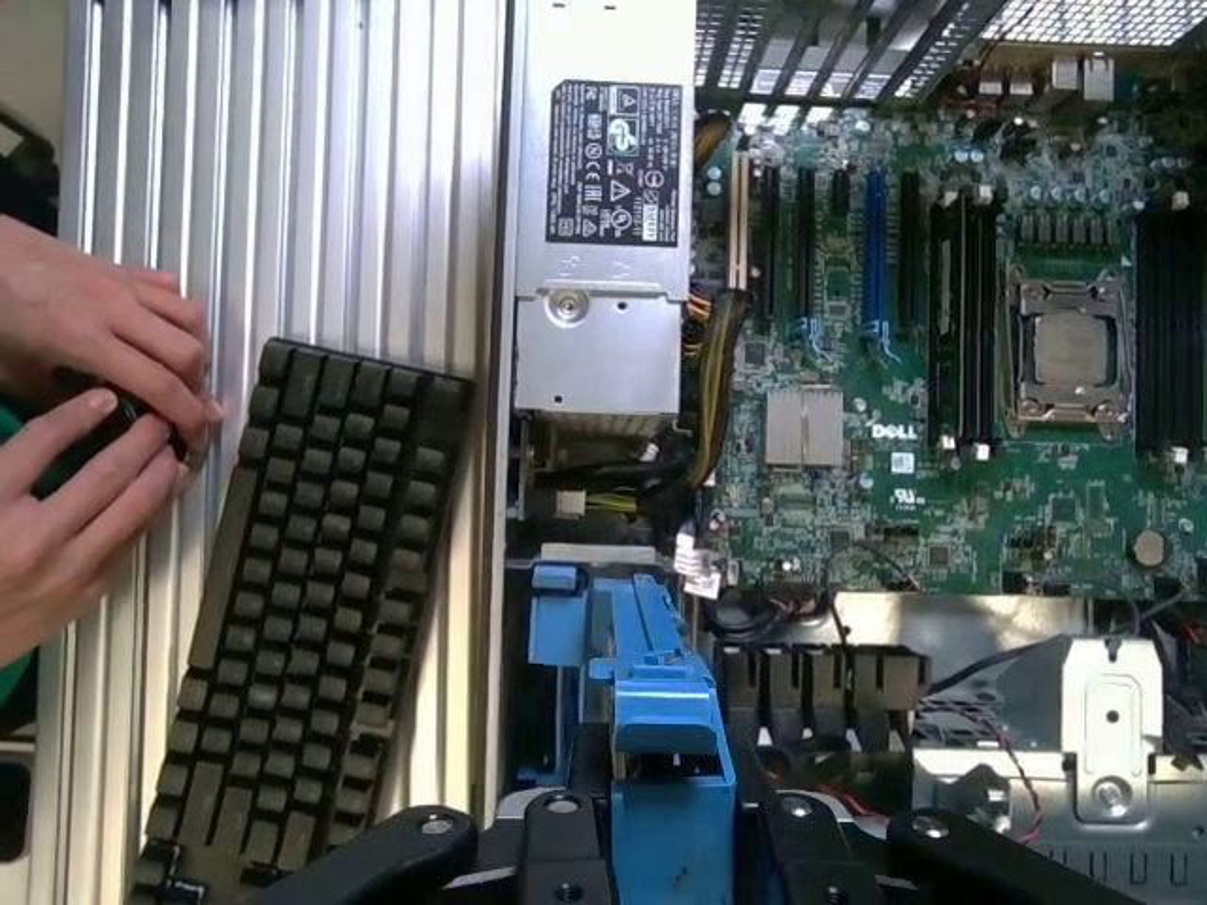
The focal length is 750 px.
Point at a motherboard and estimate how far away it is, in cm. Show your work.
Pixel: (966, 404)
Opposite edges: (950, 110), (950, 591)
Size in pixels = 591 - 110 = 481 px
Actual size ~ 28.9 cm
Depth = focal length * actual size / size in pixels = 750 * 28.9 / 481 = 45.1 cm
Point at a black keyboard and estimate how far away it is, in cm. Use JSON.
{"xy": [304, 658], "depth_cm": 41.4}
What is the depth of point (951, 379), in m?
0.416
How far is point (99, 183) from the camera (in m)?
0.459
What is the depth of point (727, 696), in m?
0.354
